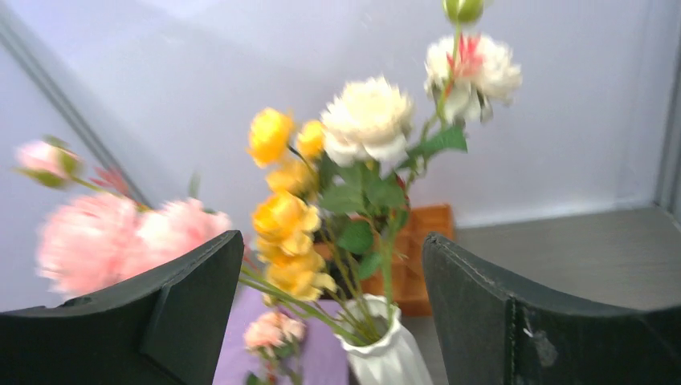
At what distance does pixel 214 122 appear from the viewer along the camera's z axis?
2.569 ft

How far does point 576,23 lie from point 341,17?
36.7cm

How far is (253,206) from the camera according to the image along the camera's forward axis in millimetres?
908

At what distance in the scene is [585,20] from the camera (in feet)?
1.70

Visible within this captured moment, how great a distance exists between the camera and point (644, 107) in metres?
0.57

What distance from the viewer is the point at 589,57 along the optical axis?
1.789 ft

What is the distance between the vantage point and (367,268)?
0.33 metres

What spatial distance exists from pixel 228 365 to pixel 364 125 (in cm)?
62.2

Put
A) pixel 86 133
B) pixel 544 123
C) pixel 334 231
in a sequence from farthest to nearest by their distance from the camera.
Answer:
1. pixel 86 133
2. pixel 544 123
3. pixel 334 231

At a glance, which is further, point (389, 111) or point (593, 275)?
point (593, 275)

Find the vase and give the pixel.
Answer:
[393,362]

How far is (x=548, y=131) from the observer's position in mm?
628

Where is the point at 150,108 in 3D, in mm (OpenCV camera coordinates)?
(-432, -205, 801)

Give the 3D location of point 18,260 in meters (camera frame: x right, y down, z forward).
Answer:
(-0.658, 0.131, 0.711)

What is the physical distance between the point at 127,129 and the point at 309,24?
1.785 feet

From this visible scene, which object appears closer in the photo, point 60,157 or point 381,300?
point 60,157

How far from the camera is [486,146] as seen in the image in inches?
26.46

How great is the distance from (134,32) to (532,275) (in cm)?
89.9
